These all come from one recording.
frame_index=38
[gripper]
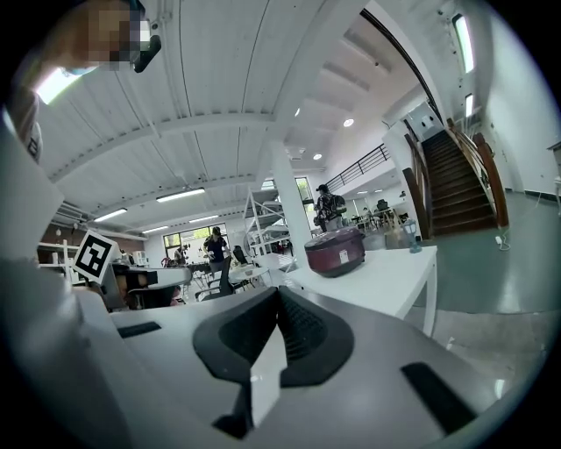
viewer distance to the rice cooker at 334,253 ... 62 centimeters
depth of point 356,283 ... 52 centimeters
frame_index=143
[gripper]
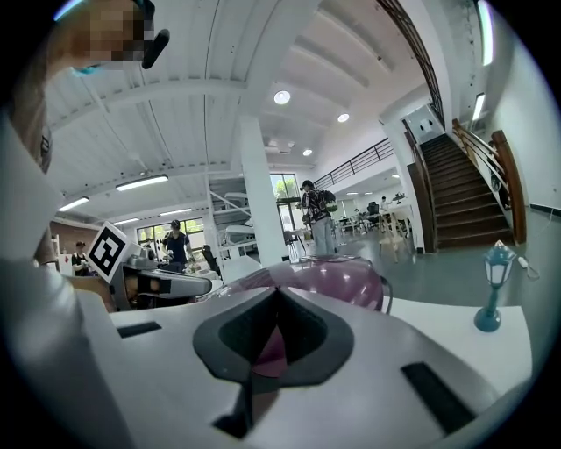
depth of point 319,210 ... 247 centimeters
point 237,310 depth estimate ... 8 centimeters
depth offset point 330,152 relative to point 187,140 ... 520 centimeters
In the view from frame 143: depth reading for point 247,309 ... 8 centimeters
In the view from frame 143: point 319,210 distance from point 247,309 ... 253 centimeters
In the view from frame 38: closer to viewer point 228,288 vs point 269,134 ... Point 228,288
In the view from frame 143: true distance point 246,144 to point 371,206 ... 516 centimeters
